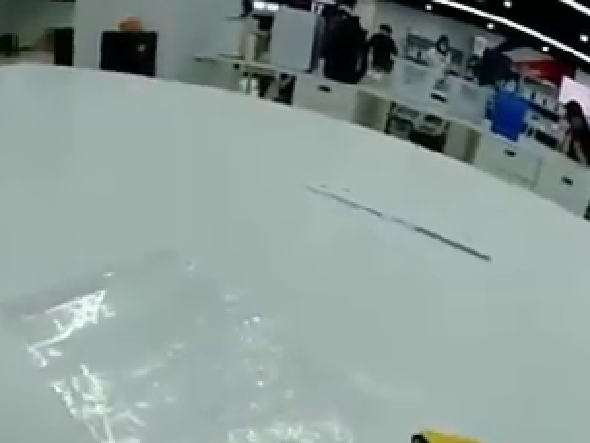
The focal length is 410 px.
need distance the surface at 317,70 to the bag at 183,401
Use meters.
2.66m
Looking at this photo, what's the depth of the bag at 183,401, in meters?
0.23m
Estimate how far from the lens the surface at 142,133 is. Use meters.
0.70m
